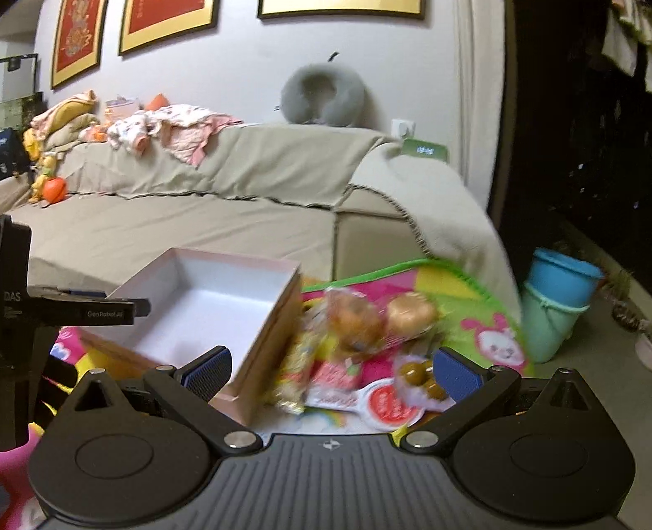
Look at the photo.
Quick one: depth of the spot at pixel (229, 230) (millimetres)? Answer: 796 mm or so.
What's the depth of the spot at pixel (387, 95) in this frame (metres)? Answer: It's about 1.061 m away.
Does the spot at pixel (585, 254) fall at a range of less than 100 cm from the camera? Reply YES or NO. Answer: NO
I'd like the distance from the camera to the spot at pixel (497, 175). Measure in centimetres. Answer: 66.4 cm from the camera.
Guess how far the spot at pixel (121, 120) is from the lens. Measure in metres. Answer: Roughly 1.100 m.
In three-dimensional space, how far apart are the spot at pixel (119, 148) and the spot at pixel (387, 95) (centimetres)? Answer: That's roughly 122.7 cm.
